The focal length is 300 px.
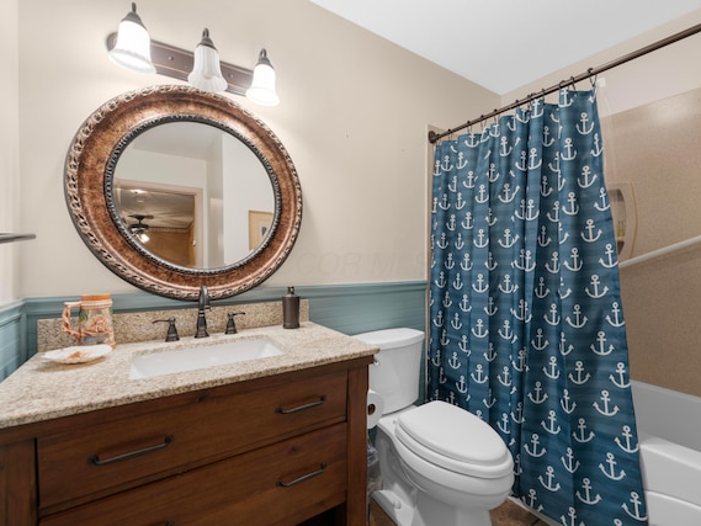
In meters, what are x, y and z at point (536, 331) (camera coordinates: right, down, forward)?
(0.92, 0.34, 1.47)

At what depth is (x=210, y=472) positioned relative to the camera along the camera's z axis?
0.80 metres

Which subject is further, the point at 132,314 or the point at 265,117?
the point at 265,117

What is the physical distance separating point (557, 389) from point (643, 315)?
0.99 m

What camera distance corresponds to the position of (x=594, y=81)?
1.33 meters

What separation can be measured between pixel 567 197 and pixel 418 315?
1081 mm

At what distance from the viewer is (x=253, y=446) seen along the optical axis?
860 mm

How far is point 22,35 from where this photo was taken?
1045 mm

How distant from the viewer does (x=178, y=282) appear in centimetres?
126

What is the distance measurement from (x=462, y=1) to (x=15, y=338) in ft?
7.80

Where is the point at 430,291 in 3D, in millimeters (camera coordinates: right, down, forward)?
(549, 194, 2031)

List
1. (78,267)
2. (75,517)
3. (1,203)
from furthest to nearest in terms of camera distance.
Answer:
1. (78,267)
2. (1,203)
3. (75,517)

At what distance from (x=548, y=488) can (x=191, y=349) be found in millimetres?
1708

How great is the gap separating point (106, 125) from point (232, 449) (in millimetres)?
1236

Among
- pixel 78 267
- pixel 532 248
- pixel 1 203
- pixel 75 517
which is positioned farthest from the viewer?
pixel 532 248

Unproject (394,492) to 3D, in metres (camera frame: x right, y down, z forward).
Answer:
(0.23, 1.17, 1.53)

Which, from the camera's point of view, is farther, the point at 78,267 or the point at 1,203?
the point at 78,267

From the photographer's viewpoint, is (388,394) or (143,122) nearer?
(143,122)

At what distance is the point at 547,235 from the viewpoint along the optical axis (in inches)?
57.3

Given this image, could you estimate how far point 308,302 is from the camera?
1.57m

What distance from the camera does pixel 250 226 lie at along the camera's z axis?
1.42 meters

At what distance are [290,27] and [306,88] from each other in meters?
0.29

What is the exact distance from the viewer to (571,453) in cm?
130
